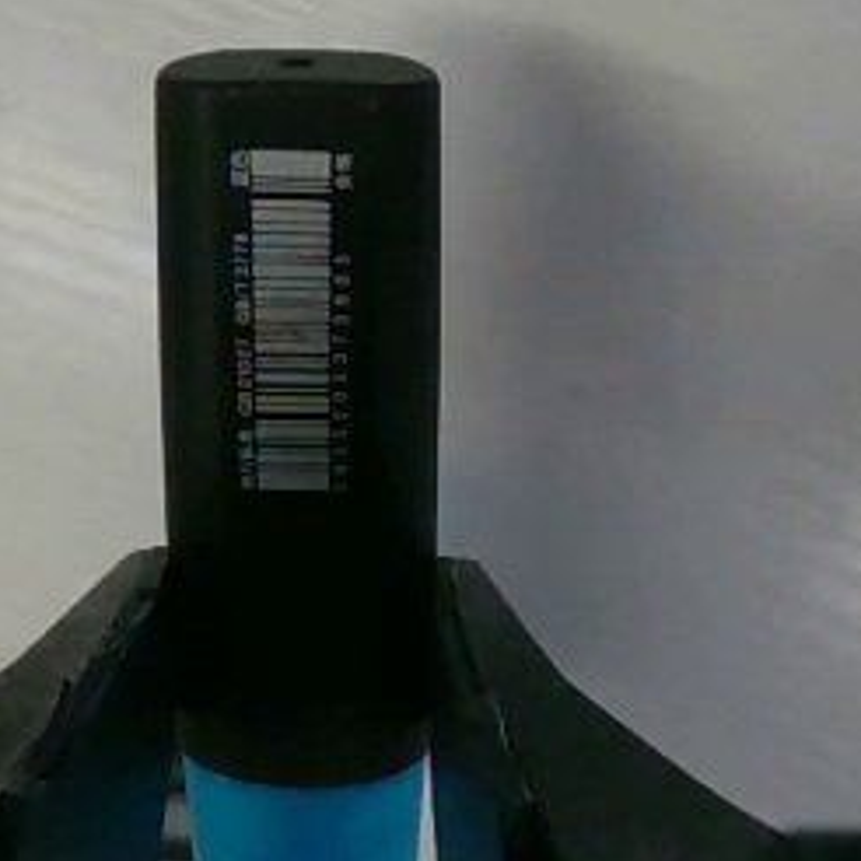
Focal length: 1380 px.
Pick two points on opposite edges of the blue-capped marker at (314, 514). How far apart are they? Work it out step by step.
Physical size ≈ 2.5 cm
Edges: (169, 514), (435, 514)
Size in the image = 435 - 169 = 266 px
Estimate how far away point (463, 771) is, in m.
0.09
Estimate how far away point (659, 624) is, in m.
0.19
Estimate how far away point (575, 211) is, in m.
0.17
